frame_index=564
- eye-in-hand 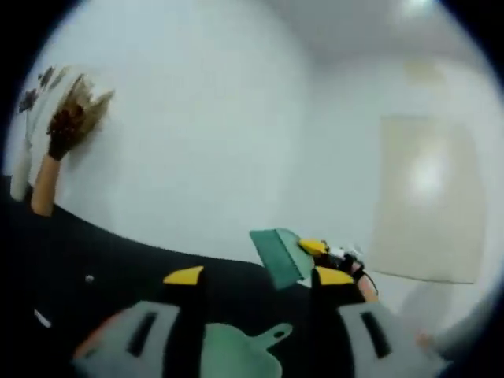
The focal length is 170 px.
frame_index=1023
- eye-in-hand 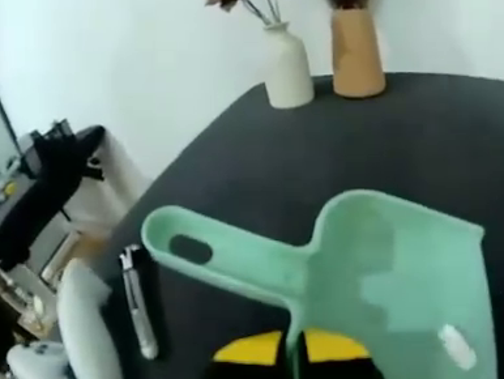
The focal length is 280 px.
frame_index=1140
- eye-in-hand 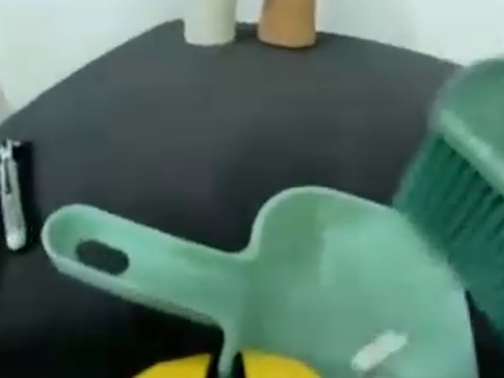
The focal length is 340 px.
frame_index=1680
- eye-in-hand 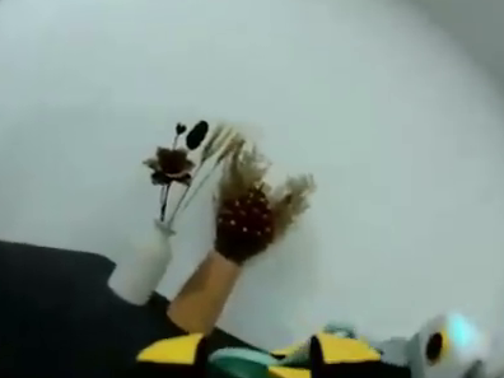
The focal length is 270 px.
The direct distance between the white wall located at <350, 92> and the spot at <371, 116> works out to 9.2 cm.
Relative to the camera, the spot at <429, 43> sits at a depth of 85.8 cm.
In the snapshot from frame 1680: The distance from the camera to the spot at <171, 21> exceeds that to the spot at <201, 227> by 14.8 cm.
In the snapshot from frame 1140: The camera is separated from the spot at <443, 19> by 48.8 cm.
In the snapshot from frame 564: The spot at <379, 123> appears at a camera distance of 62.6 cm.
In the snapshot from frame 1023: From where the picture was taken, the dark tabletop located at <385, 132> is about 28.7 cm away.
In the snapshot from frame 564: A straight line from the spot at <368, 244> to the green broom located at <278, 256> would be 48.7 cm long.
